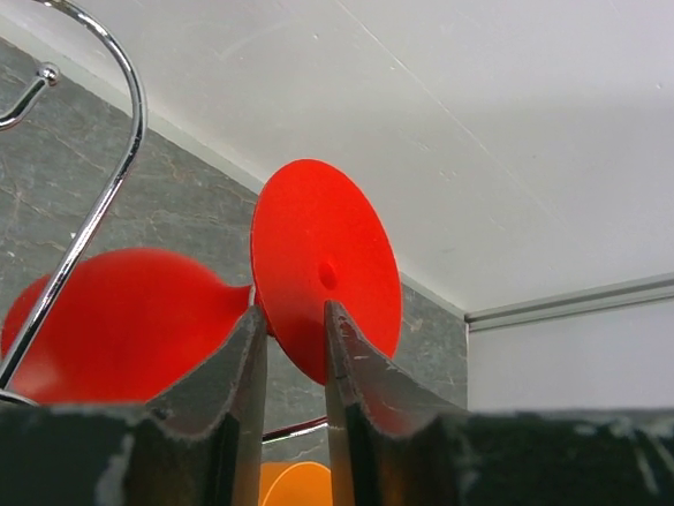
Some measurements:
Question: What's the depth of the point at <384, 146> in this frame? A rough figure will do.
Answer: 0.56 m

Question: Which one's nearer, the point at <644, 369> or the point at <247, 168>?
Answer: The point at <247, 168>

Question: I'd like the distance from the camera to the point at <53, 242>. A rough figure will do.
Answer: 0.42 m

Question: the point at <270, 87> further than 0.3 m from cam
Reply YES or NO.
Answer: YES

Question: Judging by depth only, is the point at <173, 238> nearer to the viewer than the point at <630, 241>? Reply YES or NO.
Answer: YES

